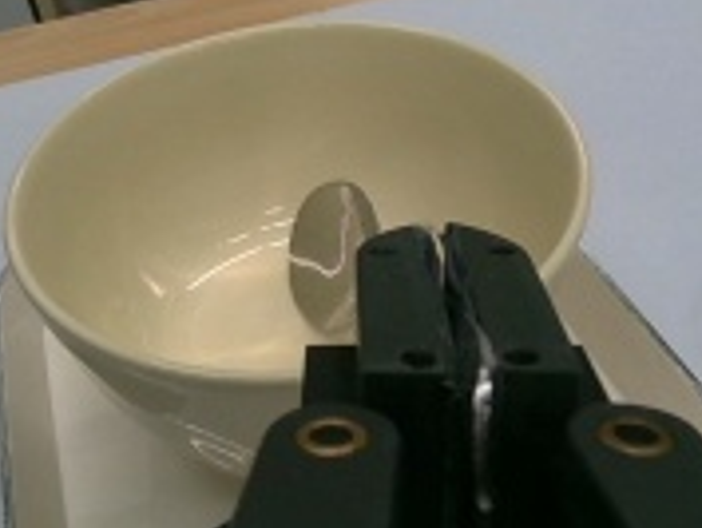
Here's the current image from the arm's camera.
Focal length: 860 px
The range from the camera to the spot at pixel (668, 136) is 29.1 centimeters.
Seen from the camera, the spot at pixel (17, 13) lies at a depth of 129.9 centimeters.
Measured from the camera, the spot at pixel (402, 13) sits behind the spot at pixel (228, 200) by 13.2 centimeters.
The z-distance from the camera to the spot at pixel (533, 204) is 19.4 centimeters.
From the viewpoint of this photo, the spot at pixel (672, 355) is 20.0 centimeters away.
